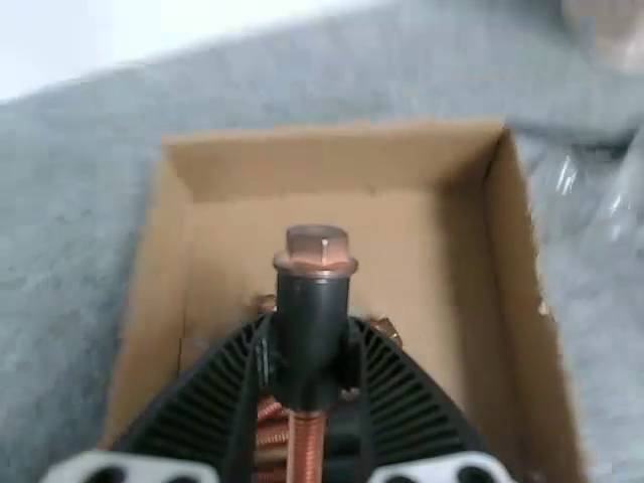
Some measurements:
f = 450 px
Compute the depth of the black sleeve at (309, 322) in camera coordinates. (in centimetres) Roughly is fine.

11 centimetres

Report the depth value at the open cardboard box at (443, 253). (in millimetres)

220 millimetres

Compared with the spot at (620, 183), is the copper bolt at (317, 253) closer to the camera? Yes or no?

yes

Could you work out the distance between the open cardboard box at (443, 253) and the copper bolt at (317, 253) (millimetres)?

122 millimetres

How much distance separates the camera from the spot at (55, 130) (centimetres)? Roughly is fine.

29 centimetres

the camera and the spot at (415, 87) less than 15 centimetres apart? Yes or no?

no

